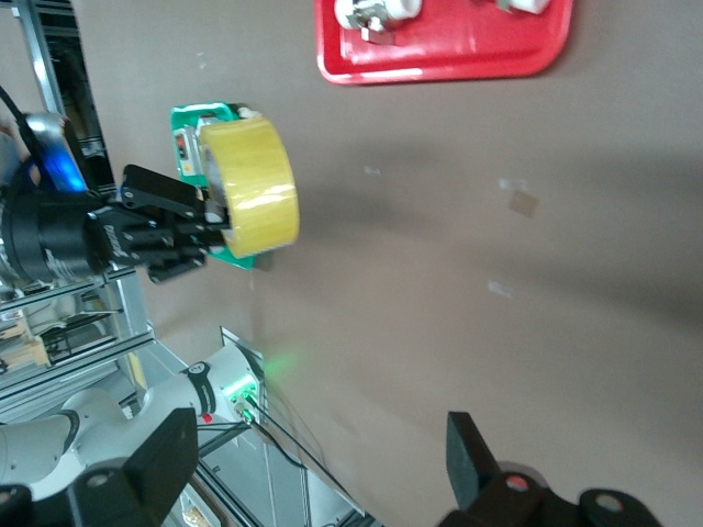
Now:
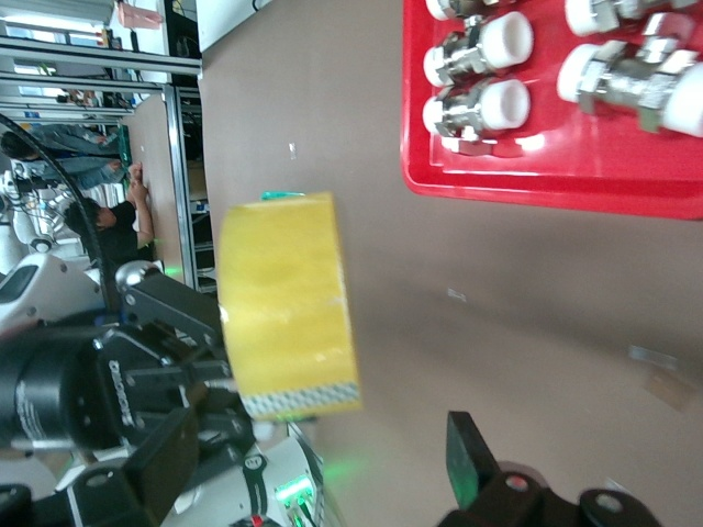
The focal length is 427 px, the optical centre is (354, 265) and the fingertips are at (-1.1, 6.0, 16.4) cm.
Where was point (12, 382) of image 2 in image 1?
[32, 234]
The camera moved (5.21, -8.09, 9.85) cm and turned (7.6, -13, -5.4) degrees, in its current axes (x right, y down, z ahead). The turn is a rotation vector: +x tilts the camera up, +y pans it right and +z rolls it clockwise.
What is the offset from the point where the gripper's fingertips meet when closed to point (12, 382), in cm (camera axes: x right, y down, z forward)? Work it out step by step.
Same point in image 1: (32, 234)
Lens distortion: small
With the camera's turn undone = (32, 234) rotated by (-7.6, 13, 5.4) degrees = (166, 269)
Disparity in x = 166 - 12 = 154 px
Pixels from centre = 166 - 354 = -188 px
Depth = (focal length * move right - pixels from centre * move ahead) / disparity = (427 * 5.21 - (-188) * 9.85) / 154 = (2224.67 - (-1851.8)) / 154 = 4076.47 / 154 = 26.5 cm
Right of the camera: about -21.5 cm
Down from the camera: about 7.4 cm
Offset = (right, down, depth) - fingertips = (-21.5, 7.4, 26.5) - (-1.1, 6.0, 16.4) = (-20.4, 1.4, 10.1) cm
Is that point where the fingertips would close? no
